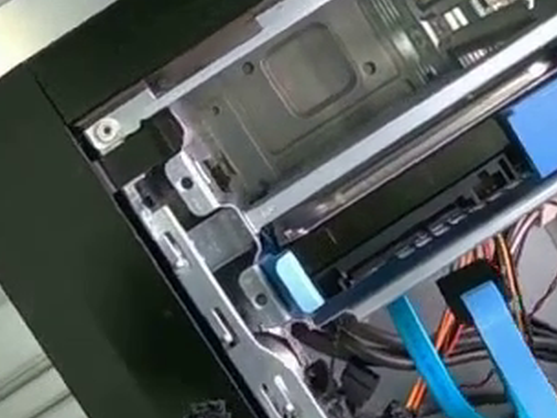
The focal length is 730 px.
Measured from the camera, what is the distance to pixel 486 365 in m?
0.357

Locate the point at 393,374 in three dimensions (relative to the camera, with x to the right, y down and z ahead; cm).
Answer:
(5.4, 7.9, 35.5)

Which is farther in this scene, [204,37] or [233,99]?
[233,99]

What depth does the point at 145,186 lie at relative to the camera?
183mm

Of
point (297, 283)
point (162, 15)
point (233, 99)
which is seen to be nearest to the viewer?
point (162, 15)

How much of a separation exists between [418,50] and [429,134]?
0.513 feet

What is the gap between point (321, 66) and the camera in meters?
0.343

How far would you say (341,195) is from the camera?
20.1 centimetres

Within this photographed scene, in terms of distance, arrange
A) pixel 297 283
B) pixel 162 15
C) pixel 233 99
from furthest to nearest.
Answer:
1. pixel 233 99
2. pixel 297 283
3. pixel 162 15

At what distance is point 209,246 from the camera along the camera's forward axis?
199 mm

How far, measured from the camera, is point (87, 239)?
174 millimetres

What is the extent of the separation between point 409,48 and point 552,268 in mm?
125

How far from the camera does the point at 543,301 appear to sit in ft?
1.169

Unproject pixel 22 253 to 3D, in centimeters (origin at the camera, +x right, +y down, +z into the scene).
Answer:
(-6.2, 1.1, 17.4)

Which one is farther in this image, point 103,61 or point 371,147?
point 371,147

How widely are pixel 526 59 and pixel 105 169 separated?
4.55 inches

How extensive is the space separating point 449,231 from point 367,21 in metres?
0.168

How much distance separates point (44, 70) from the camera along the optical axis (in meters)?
0.169

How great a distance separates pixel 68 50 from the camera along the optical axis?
168 millimetres

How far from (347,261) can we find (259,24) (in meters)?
0.067

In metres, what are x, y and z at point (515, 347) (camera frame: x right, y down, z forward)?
(0.053, 0.031, 0.167)

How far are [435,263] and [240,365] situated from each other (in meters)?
0.061

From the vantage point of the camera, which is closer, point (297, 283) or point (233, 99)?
point (297, 283)
